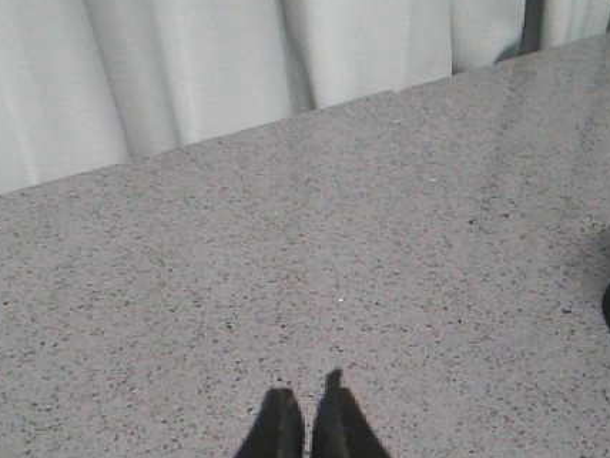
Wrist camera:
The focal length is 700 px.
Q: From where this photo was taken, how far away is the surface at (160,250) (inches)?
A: 17.0 in
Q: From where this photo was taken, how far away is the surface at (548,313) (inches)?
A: 15.0 in
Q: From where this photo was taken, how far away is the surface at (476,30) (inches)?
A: 24.9 in
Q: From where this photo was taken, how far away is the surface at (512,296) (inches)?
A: 15.4 in
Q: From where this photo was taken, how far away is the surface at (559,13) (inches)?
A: 25.2 in
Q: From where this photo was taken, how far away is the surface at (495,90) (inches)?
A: 22.6 in
